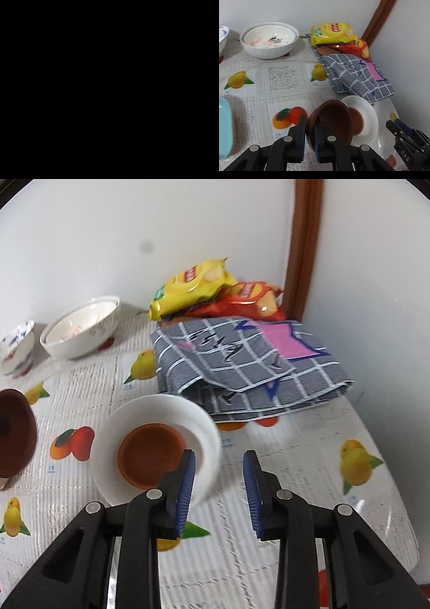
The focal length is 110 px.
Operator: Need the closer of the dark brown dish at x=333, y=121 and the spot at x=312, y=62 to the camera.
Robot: The closer one is the dark brown dish at x=333, y=121.
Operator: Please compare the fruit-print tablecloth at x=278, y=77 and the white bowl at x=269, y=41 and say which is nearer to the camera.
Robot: The fruit-print tablecloth is nearer the lens.
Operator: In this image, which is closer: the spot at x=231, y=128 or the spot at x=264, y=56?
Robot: Should be the spot at x=231, y=128.
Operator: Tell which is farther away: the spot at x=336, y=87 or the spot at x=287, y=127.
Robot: That would be the spot at x=336, y=87.
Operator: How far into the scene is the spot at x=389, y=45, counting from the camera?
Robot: 0.49 m.
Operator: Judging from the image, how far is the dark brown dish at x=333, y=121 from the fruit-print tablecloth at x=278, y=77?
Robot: That's roughly 0.21 m.
